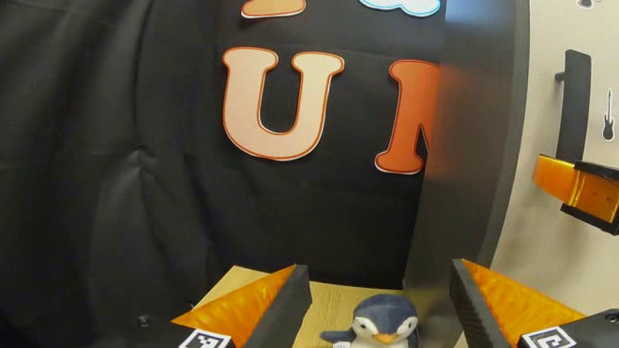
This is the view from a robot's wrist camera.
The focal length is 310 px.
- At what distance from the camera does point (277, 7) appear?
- 71.6 cm
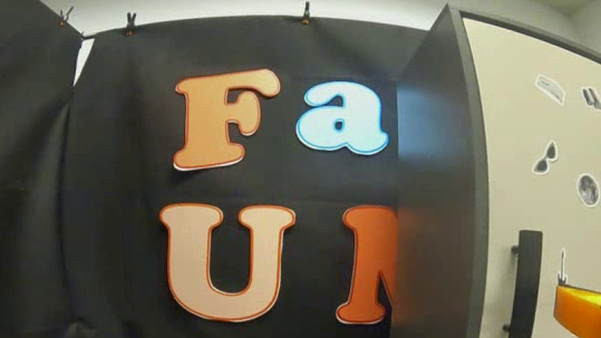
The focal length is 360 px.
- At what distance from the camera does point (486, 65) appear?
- 42.3 cm
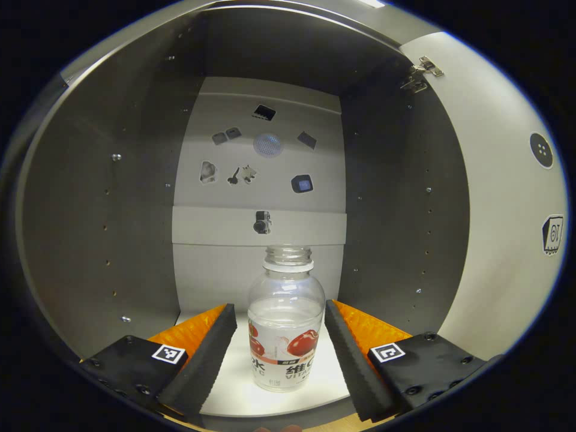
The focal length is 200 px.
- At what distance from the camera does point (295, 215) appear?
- 39.4 cm
